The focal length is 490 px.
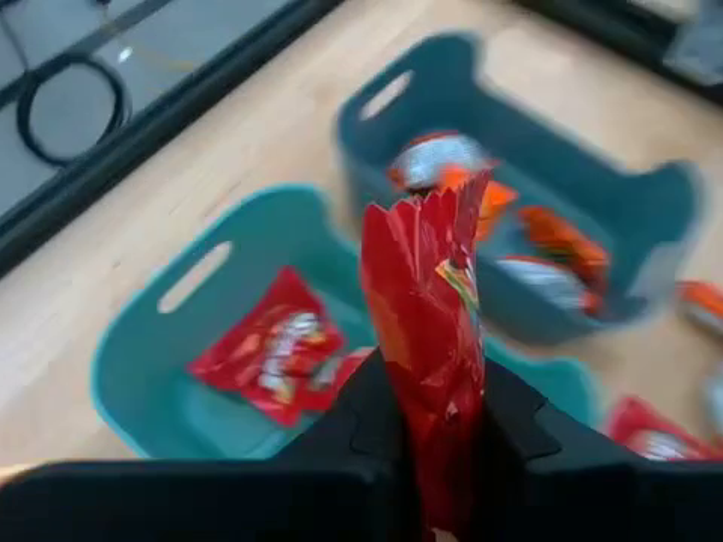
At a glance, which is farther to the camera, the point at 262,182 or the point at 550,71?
the point at 550,71

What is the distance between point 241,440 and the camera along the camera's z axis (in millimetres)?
268

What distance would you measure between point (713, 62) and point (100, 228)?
0.514 metres

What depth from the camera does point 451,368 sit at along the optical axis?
0.072 metres

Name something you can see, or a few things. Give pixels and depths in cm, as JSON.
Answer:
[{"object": "crinkled red foil candy packet", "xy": [428, 325], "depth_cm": 7.3}]

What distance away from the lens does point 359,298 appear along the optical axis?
29.9cm

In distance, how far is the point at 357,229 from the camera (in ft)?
1.110

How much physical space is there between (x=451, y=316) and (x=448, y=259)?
0.011 metres

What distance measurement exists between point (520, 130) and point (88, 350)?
1.034 feet

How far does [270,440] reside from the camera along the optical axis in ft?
0.879

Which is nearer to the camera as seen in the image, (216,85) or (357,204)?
(357,204)

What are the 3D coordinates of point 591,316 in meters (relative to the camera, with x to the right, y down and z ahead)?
(0.130, 0.026, 0.269)

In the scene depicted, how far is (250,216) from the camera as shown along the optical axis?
0.257m

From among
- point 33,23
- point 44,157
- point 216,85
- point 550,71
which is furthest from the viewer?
point 33,23

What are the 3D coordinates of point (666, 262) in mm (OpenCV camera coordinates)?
(165, -4, 254)

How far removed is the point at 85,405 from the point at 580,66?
465mm

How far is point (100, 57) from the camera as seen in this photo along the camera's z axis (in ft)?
4.827

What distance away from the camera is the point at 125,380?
0.224 metres
